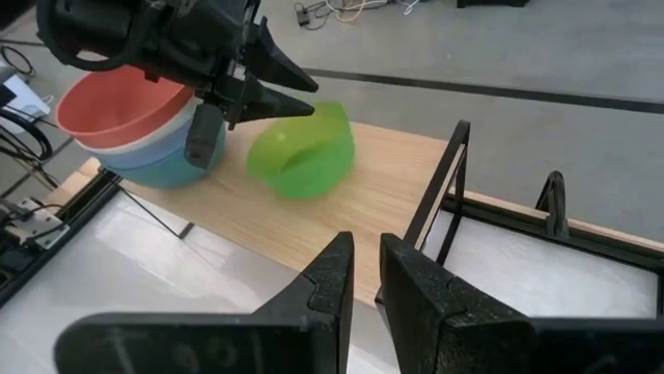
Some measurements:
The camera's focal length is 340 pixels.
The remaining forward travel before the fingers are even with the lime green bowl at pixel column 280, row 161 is 0.256 m.
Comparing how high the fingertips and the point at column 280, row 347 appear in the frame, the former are higher.
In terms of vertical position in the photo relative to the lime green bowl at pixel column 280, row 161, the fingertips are further down.
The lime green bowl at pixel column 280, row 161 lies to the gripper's left.
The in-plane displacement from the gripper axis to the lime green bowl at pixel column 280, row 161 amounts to 0.070 m to the left and 0.044 m down.
